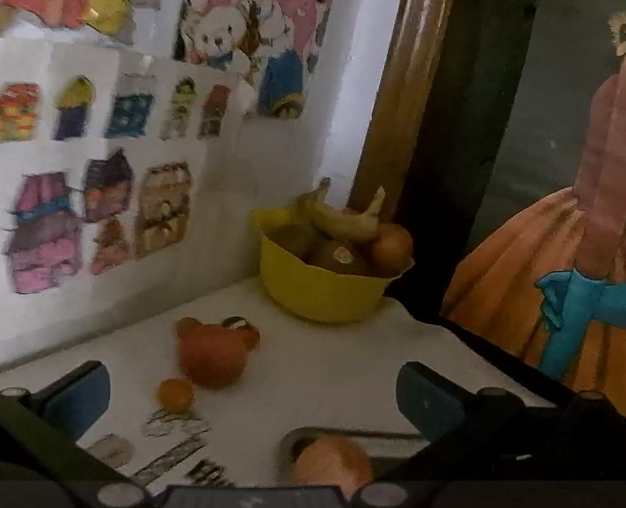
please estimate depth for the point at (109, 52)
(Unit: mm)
313 millimetres, roughly.
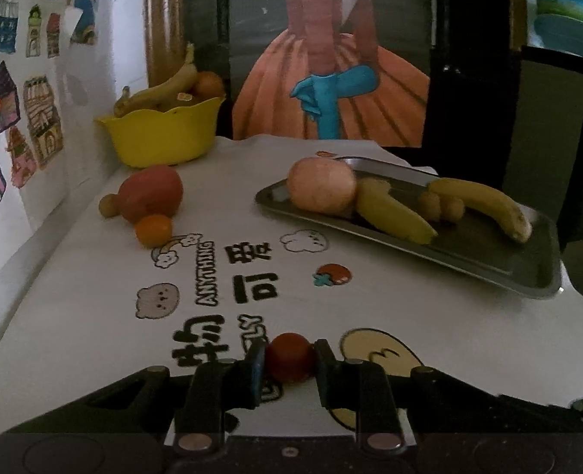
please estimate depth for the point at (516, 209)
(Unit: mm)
268 millimetres, roughly.
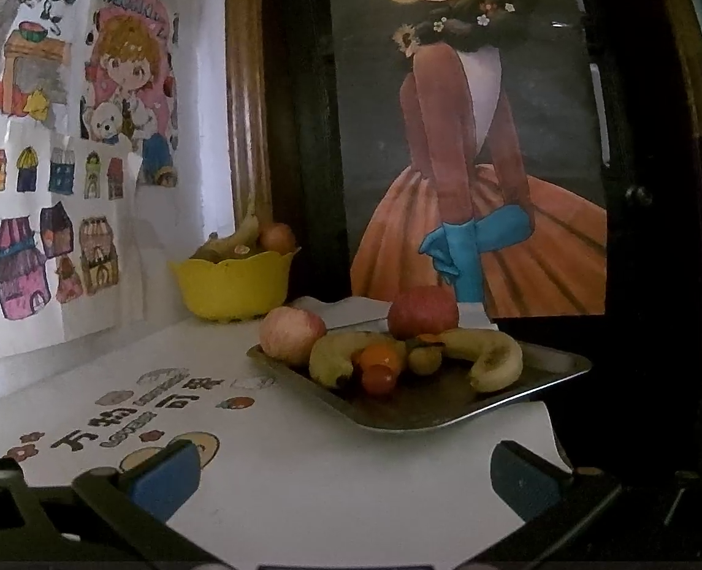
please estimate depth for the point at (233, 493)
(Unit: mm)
214 millimetres, roughly.
